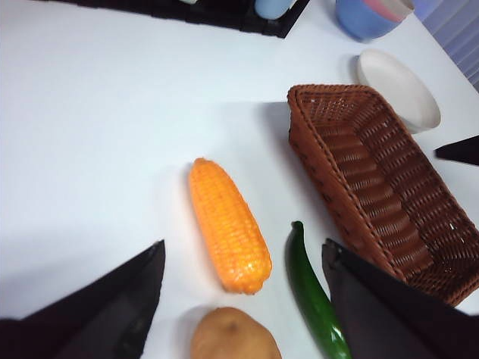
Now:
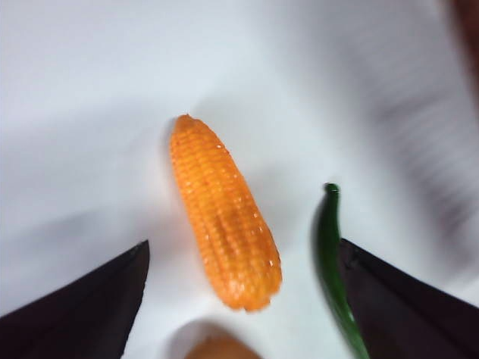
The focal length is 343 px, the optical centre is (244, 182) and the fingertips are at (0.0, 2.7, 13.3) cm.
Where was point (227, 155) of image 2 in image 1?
[232, 183]
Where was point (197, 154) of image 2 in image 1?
[214, 178]
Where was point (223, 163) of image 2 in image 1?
[231, 185]
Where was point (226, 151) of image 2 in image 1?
[231, 181]
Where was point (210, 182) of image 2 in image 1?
[223, 196]
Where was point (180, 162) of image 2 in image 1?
[200, 183]
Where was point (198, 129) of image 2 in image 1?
[212, 164]
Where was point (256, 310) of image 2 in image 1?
[252, 291]
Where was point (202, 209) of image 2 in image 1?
[217, 214]
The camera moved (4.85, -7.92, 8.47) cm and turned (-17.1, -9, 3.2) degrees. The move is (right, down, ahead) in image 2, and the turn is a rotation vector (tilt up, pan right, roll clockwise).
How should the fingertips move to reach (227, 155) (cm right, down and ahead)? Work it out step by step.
Same point in image 1: (232, 183)
Lens distortion: small
Without the rotation = (232, 183) rotated by (17.1, 9, -3.2) degrees = (284, 76)
Parallax in y = 76 - 155 = -79 px
Pixels from centre = 76 - 182 = -106 px
Depth = (focal length * move down - pixels from centre * move ahead) / parallax = (343 * (-7.92) - (-106) * 8.47) / (-79) = (-2716.56 - (-897.82)) / (-79) = -1818.74 / (-79) = 23.0 cm
Right of the camera = (x - centre x) * depth / focal length = (227 - 244) * 23.0 / 343 = -1.1 cm
Down from the camera = (y - centre y) * depth / focal length = (155 - 182) * 23.0 / 343 = -1.8 cm
From the fingertips = (right, down, depth) - fingertips = (-1.1, -1.8, 23.0) - (0.0, 2.7, 13.3) = (-1.1, -4.5, 9.7) cm
Would the fingertips close on that exact spot? no
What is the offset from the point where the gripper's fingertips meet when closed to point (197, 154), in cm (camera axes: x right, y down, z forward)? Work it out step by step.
Same point in image 1: (214, 178)
Lens distortion: small
Without the rotation = (214, 178) rotated by (17.1, 9, -3.2) degrees = (265, 72)
Parallax in y = 72 - 154 = -82 px
Pixels from centre = 72 - 182 = -110 px
Depth = (focal length * move down - pixels from centre * move ahead) / parallax = (343 * (-7.92) - (-110) * 8.47) / (-82) = (-2716.56 - (-931.7)) / (-82) = -1784.86 / (-82) = 21.8 cm
Right of the camera = (x - centre x) * depth / focal length = (197 - 244) * 21.8 / 343 = -3.0 cm
Down from the camera = (y - centre y) * depth / focal length = (154 - 182) * 21.8 / 343 = -1.8 cm
From the fingertips = (right, down, depth) - fingertips = (-3.0, -1.8, 21.8) - (0.0, 2.7, 13.3) = (-3.0, -4.5, 8.5) cm
Would the fingertips close on that exact spot? no
